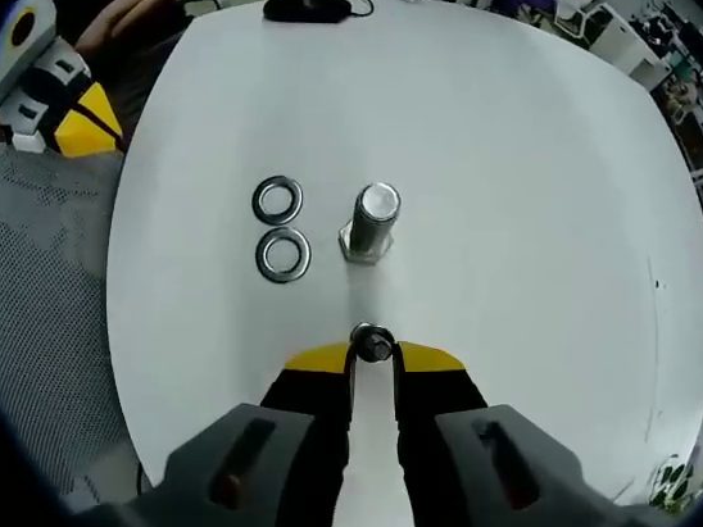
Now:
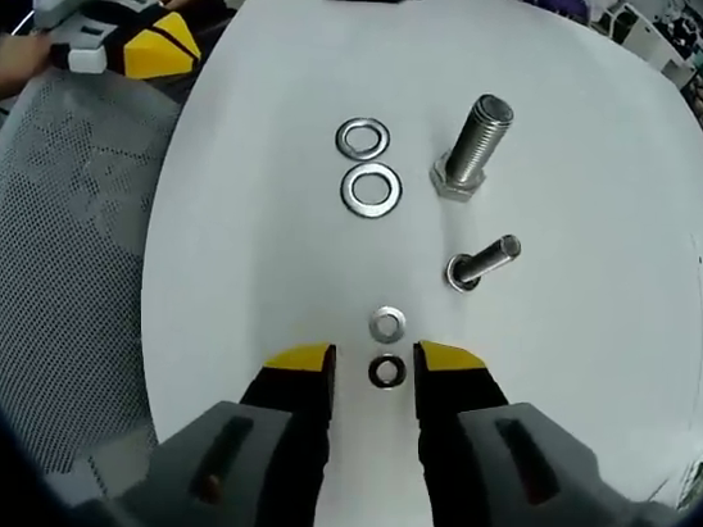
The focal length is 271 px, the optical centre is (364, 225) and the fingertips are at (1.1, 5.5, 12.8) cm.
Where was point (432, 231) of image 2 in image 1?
[339, 294]
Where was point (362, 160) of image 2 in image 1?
[276, 225]
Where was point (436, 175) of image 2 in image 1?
[342, 242]
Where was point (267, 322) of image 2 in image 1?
[205, 366]
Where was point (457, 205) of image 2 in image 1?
[364, 269]
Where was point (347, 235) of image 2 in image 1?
[259, 299]
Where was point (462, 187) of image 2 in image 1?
[367, 256]
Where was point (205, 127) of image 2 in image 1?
[142, 183]
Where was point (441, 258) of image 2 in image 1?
[347, 320]
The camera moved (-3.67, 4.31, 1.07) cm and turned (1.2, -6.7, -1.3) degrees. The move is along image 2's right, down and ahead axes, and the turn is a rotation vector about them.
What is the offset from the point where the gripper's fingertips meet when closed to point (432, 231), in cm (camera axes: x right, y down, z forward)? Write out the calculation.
Same point in image 1: (339, 294)
Lens distortion: small
Corrected for the turn = (339, 294) rotated by (-1.2, 6.7, 1.3) degrees = (369, 300)
Disparity in y = 300 − 231 = 69 px
Pixels from centre = 300 − 225 = 75 px
Depth = (focal length × move down − pixels from centre × move ahead) ÷ disparity = (271 × 4.31 − 75 × 1.07) ÷ 69 = (1168.01 − 80.25) ÷ 69 = 1087.76 ÷ 69 = 15.8 cm
Right of the camera = (x − centre x) × depth ÷ focal length = (432 − 364) × 15.8 ÷ 271 = 4.0 cm
Down from the camera = (y − centre y) × depth ÷ focal length = (231 − 225) × 15.8 ÷ 271 = 0.3 cm
From the fingertips = (right, down, depth) − fingertips = (4.0, 0.3, 15.8) − (1.1, 5.5, 12.8) = (2.9, -5.2, 3.0) cm
If I closed now, would that point be between the fingertips? no
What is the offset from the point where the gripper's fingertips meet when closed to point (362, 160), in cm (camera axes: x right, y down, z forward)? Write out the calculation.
Same point in image 1: (276, 225)
Lens distortion: small
Corrected for the turn = (276, 225) rotated by (-1.2, 6.7, 1.3) degrees = (310, 229)
Disparity in y = 229 − 160 = 69 px
Pixels from centre = 229 − 225 = 4 px
Depth = (focal length × move down − pixels from centre × move ahead) ÷ disparity = (271 × 4.31 − 4 × 1.07) ÷ 69 = (1168.01 − 4.28) ÷ 69 = 1163.73 ÷ 69 = 16.9 cm
Right of the camera = (x − centre x) × depth ÷ focal length = (362 − 364) × 16.9 ÷ 271 = -0.1 cm
Down from the camera = (y − centre y) × depth ÷ focal length = (160 − 225) × 16.9 ÷ 271 = -4.1 cm
From the fingertips = (right, down, depth) − fingertips = (-0.1, -4.1, 16.9) − (1.1, 5.5, 12.8) = (-1.2, -9.6, 4.1) cm
If I closed now, would that point be between the fingertips? no
